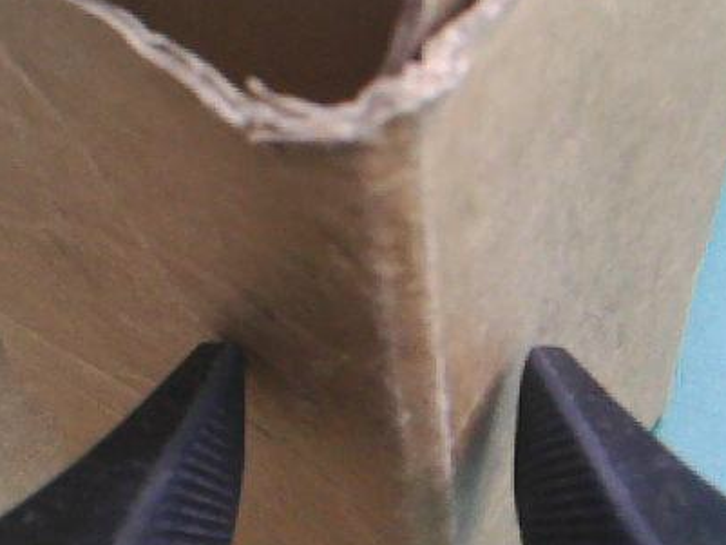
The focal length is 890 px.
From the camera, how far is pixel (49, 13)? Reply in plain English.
91 millimeters, roughly.
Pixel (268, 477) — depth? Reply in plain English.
Close to 147 millimeters.
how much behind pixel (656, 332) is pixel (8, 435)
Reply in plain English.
Around 67 millimeters, I think.
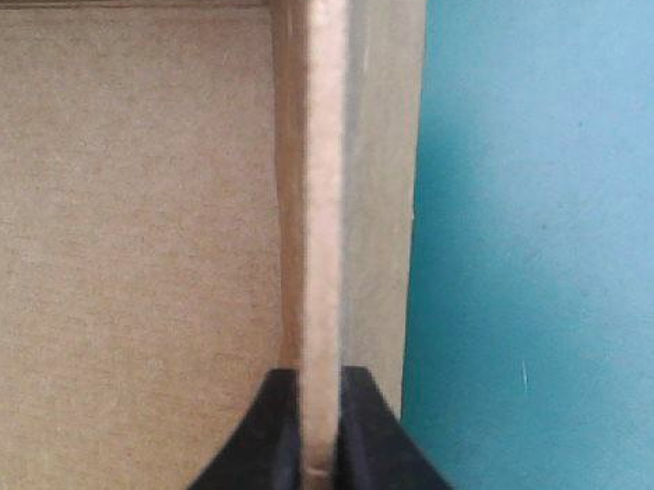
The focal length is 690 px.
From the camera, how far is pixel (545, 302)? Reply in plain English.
266 millimeters, roughly.
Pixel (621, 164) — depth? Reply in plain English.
Close to 261 millimeters.
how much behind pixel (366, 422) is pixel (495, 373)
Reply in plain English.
Around 172 millimeters, I think.
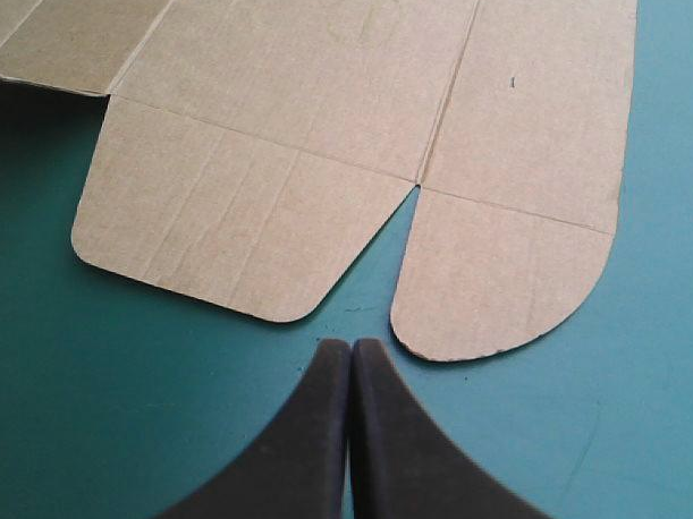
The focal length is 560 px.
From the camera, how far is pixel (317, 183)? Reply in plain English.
278 millimeters, roughly.
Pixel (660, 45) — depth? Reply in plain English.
Close to 340 millimeters.
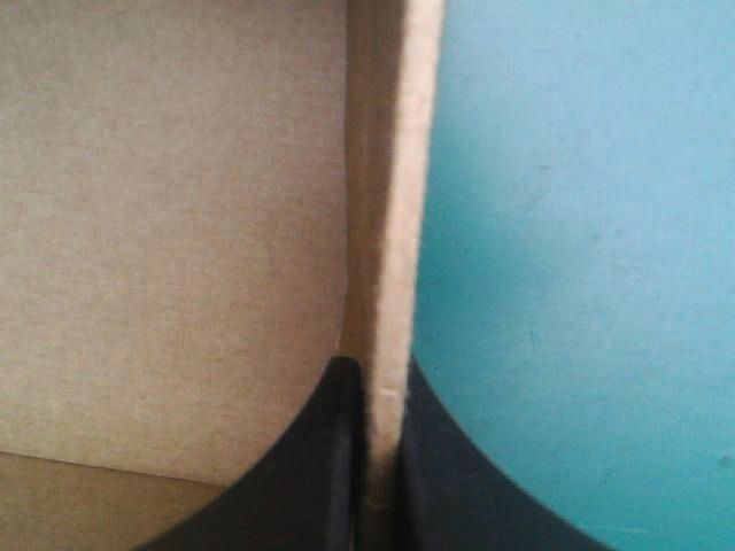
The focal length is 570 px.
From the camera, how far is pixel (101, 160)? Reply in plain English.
188 millimeters, roughly.
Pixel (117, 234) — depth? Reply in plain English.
Close to 191 millimeters.
